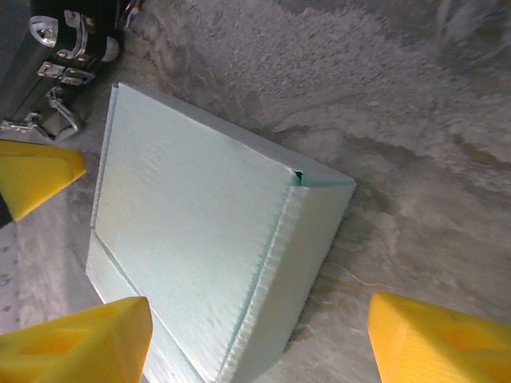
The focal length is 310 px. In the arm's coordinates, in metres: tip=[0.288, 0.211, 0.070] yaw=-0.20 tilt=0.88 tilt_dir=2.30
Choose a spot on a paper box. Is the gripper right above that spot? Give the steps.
Paper box: pixel (215, 221)
Spot straight below the gripper: (349, 276)
Offset right in the image ≈ -0.036 m
Offset up in the image ≈ 0.024 m
Image right, in the arm's axes = (cos(yaw), sin(yaw)) = (cos(-0.20), sin(-0.20)) = (0.980, -0.199)
Image up, in the arm's axes = (-sin(yaw), cos(yaw)) = (0.199, 0.980)
Move = offset right × image right + offset up × image up = -0.036 × (0.980, -0.199) + 0.024 × (0.199, 0.980) = (-0.031, 0.031) m
Goal = tip + move = (0.288, 0.211) + (-0.031, 0.031) = (0.257, 0.242) m
Length of the move = √((-0.031)² + 0.031²) = 0.044 m
Lined up (within 0.02 m)? 0.044 ≥ 0.02, so no
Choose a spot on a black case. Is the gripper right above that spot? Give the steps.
Black case: pixel (41, 76)
Spot straight below the gripper: (349, 276)
Offset right in the image ≈ -0.264 m
Offset up in the image ≈ 0.151 m
Image right, in the arm's axes = (cos(yaw), sin(yaw)) = (cos(-0.20), sin(-0.20)) = (0.980, -0.199)
Image up, in the arm's axes = (-sin(yaw), cos(yaw)) = (0.199, 0.980)
Move = offset right × image right + offset up × image up = -0.264 × (0.980, -0.199) + 0.151 × (0.199, 0.980) = (-0.229, 0.201) m
Goal = tip + move = (0.288, 0.211) + (-0.229, 0.201) = (0.059, 0.412) m
Length of the move = √((-0.229)² + 0.201²) = 0.305 m
Lined up (within 0.02 m)? 0.305 ≥ 0.02, so no
